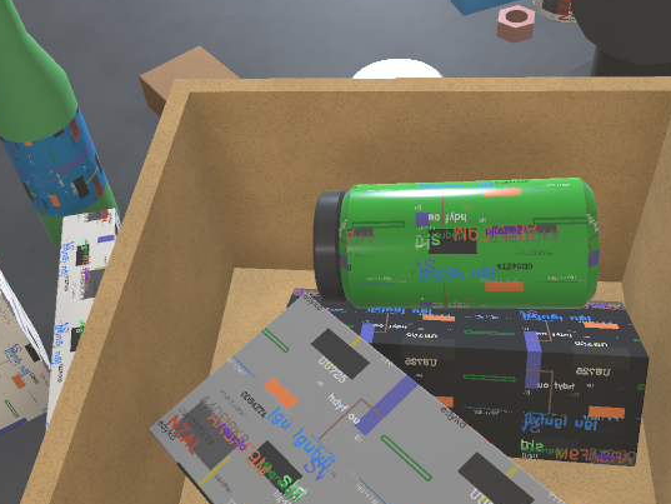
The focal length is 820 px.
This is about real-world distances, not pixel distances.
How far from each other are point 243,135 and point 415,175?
112 millimetres

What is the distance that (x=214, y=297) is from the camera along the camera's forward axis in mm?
562

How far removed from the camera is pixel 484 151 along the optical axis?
50.4 cm

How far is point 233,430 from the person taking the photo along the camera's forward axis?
0.396m

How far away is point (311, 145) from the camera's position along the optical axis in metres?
0.513

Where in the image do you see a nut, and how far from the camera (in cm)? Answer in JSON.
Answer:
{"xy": [515, 24], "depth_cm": 76.4}

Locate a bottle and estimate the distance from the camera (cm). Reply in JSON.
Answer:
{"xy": [30, 103], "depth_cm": 53.6}

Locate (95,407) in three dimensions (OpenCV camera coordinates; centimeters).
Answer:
(-10.8, 7.0, 36.6)

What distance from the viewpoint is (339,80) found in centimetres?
48.5

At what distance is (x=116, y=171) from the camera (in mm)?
699

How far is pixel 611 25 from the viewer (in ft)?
1.853

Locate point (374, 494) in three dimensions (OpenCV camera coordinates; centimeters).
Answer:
(1.7, 10.6, 36.2)

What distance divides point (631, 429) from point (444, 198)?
0.516 ft

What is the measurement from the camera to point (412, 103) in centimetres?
48.0

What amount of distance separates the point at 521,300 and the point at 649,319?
0.103 metres
